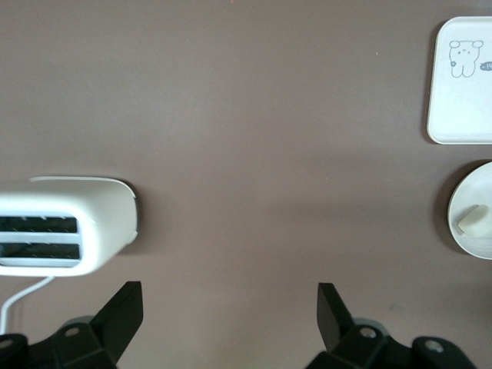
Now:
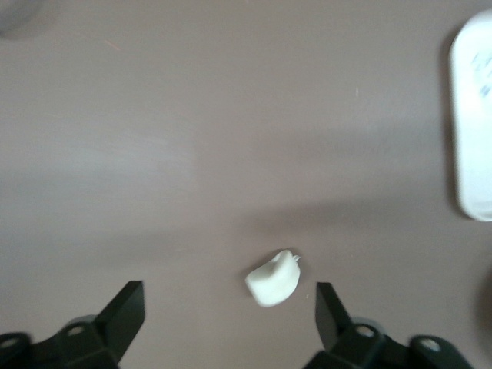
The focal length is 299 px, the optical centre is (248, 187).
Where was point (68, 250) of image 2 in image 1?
[191, 128]
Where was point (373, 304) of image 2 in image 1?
[365, 187]
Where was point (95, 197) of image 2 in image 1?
[214, 98]
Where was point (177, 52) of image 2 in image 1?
[276, 18]
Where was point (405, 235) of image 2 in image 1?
[389, 148]
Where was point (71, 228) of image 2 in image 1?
[196, 115]
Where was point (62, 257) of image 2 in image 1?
[187, 132]
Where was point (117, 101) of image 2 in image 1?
[236, 42]
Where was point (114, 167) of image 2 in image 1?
[228, 81]
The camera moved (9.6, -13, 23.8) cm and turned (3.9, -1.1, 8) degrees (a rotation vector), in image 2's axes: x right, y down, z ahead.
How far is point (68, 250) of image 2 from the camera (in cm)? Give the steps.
In image 1: (191, 128)
Lens distortion: small
With the camera's turn undone = (191, 128) rotated by (-3.9, 1.1, -8) degrees = (191, 157)
Shift in x = 191 - 68 = 123 px
Pixels from centre = 191 - 248 = -57 px
Depth = (focal length * move right - pixels from centre * move ahead) / shift = (299 * 9.6 - (-57) * 23.8) / 123 = (2870.4 - (-1356.6)) / 123 = 4227 / 123 = 34.4 cm
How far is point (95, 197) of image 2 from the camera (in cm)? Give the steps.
In image 1: (214, 98)
Lens distortion: small
With the camera's turn undone = (214, 98) rotated by (-3.9, 1.1, -8) degrees = (210, 125)
Shift in x = 210 - 95 = 115 px
Pixels from centre = 210 - 248 = -38 px
Depth = (focal length * move right - pixels from centre * move ahead) / shift = (299 * 9.6 - (-38) * 23.8) / 115 = (2870.4 - (-904.4)) / 115 = 3774.8 / 115 = 32.8 cm
